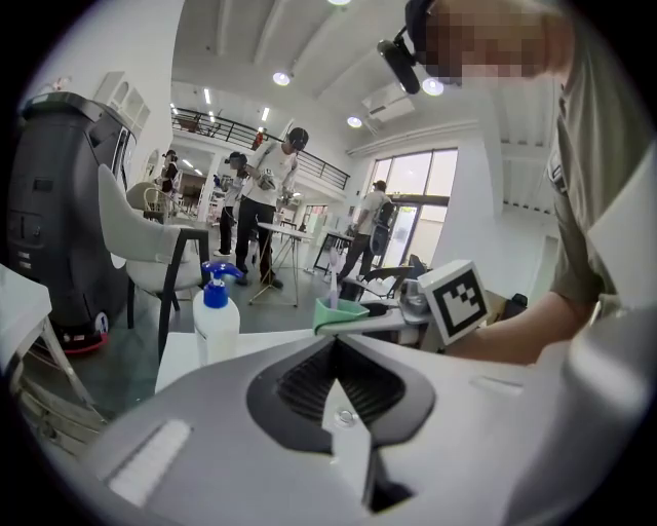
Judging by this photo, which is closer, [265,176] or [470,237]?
[265,176]

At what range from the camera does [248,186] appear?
1.310 m

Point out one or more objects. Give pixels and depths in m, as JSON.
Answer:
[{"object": "cup", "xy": [349, 313], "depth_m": 0.169}]

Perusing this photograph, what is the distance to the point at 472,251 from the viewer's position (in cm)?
266.5

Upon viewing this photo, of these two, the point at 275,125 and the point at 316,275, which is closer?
the point at 316,275

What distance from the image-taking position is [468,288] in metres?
0.123

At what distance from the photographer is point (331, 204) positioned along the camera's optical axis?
22.599ft

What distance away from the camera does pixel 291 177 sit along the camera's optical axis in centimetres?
141.6

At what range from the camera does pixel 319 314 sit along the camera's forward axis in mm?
175

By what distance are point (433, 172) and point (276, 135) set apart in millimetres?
5717

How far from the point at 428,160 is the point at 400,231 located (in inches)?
98.80

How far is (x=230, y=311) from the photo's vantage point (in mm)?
163

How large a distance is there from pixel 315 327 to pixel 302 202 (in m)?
7.468

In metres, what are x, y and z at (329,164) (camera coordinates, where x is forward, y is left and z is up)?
(5.820, 0.124, 4.006)

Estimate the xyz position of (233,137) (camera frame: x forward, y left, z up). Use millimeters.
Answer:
(3907, 3358, 4245)

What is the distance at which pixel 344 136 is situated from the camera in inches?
216.21

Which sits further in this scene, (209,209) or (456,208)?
(209,209)

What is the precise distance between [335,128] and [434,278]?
7.427 m
